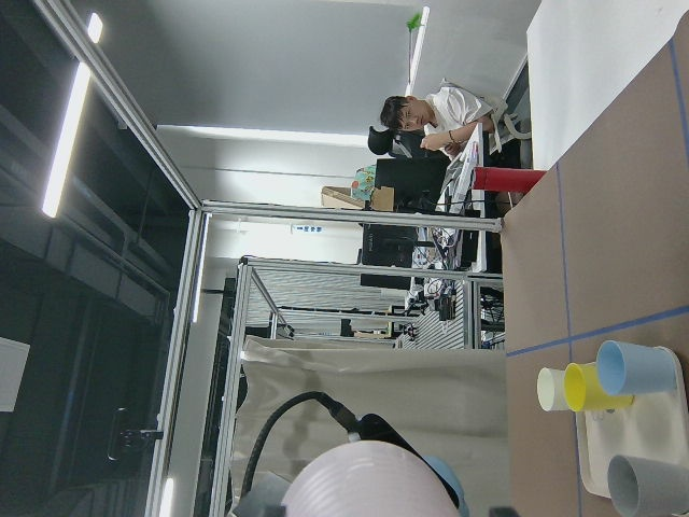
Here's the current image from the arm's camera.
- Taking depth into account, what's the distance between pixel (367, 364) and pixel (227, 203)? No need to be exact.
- 0.9 m
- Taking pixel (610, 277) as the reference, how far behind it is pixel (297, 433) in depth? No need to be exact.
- Looks like 1.0 m.
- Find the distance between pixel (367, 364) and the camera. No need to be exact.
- It's about 1.9 m away.
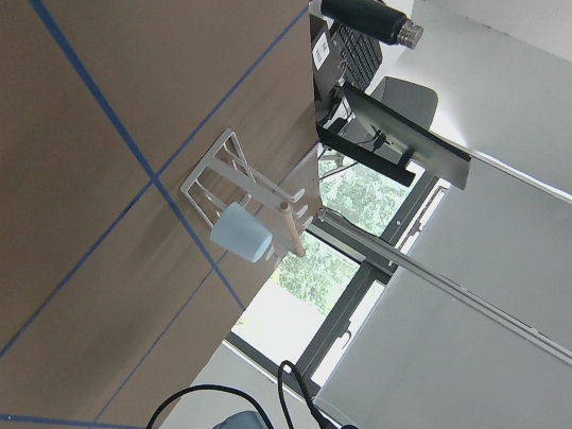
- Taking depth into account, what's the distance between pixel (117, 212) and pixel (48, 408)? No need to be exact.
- 0.4 m
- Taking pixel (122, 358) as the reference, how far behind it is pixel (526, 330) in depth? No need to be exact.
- Looks like 0.4 m.
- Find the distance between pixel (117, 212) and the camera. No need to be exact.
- It's about 0.7 m away.
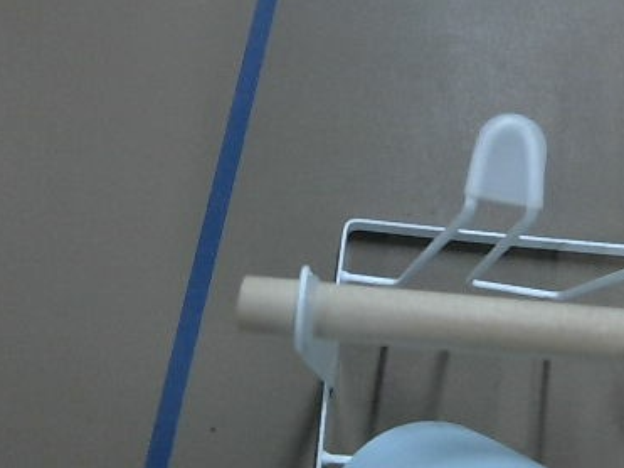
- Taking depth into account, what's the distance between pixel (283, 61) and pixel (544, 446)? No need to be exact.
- 0.2 m
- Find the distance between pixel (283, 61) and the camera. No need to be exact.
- It's about 0.4 m away.
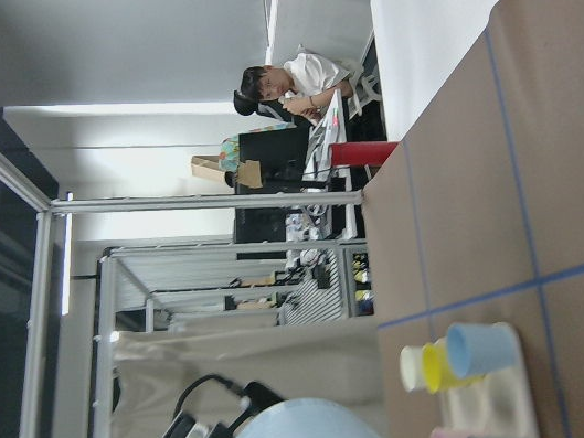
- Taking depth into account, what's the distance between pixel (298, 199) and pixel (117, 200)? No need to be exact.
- 0.5 m
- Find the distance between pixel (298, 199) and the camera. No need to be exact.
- It's about 1.5 m away.
